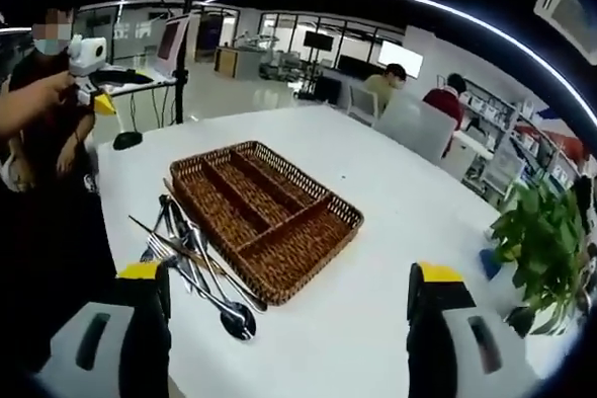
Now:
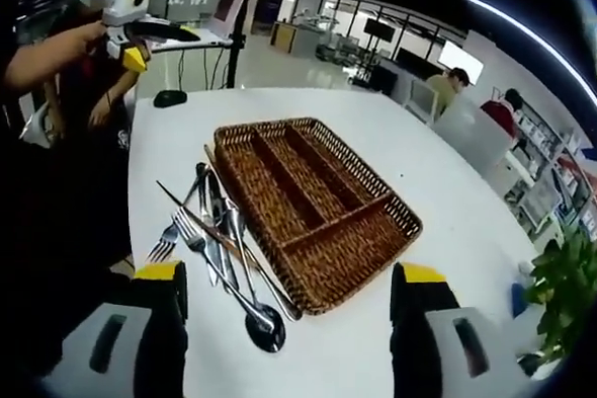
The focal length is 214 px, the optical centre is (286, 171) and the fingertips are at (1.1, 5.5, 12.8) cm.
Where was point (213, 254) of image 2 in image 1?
[184, 268]
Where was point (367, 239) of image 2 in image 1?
[315, 236]
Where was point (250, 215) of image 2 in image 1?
[208, 230]
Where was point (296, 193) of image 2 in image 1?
[245, 208]
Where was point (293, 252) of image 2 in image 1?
[250, 256]
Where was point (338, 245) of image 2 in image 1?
[288, 246]
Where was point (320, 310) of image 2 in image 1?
[280, 299]
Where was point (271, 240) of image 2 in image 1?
[228, 247]
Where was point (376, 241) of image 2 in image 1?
[324, 237]
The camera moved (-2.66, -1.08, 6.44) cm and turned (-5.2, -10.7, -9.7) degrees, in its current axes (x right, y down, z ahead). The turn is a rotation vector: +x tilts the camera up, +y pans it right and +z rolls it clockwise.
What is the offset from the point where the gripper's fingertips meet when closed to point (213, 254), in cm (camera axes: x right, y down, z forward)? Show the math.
In image 1: (184, 268)
Lens distortion: too large to triangulate
Estimated depth: about 26.1 cm
Right of the camera: about -9.8 cm
Down from the camera: about 11.3 cm
From the fingertips = (right, down, depth) - fingertips = (-9.8, 11.3, 26.1) - (1.1, 5.5, 12.8) = (-10.9, 5.8, 13.3) cm
Between the fingers? no
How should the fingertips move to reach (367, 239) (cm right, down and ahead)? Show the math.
In image 1: (315, 236)
Lens distortion: too large to triangulate
Estimated depth: about 32.7 cm
Right of the camera: about 13.7 cm
Down from the camera: about 11.4 cm
From the fingertips = (right, down, depth) - fingertips = (13.7, 11.4, 32.7) - (1.1, 5.5, 12.8) = (12.6, 5.9, 19.9) cm
Between the fingers? no
